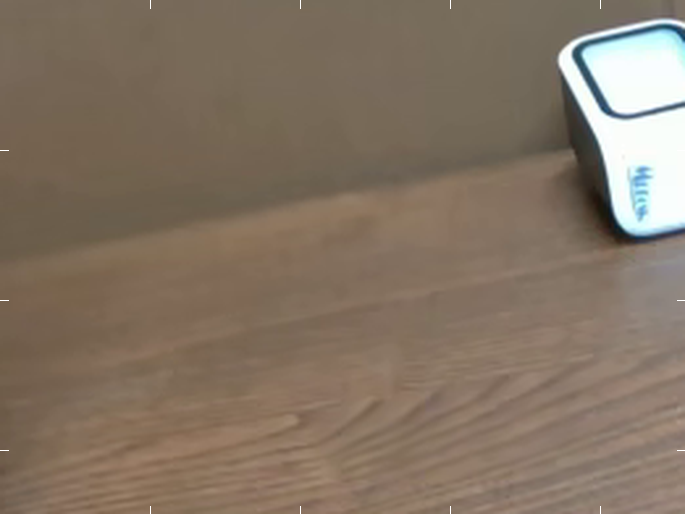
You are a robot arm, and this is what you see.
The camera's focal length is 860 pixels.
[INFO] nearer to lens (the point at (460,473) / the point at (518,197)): The point at (460,473)
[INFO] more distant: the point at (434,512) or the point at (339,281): The point at (339,281)
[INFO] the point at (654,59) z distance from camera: 49.2 cm
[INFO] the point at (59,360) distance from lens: 52.0 cm
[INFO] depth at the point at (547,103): 60.3 cm
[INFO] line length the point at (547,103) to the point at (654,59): 11.7 cm
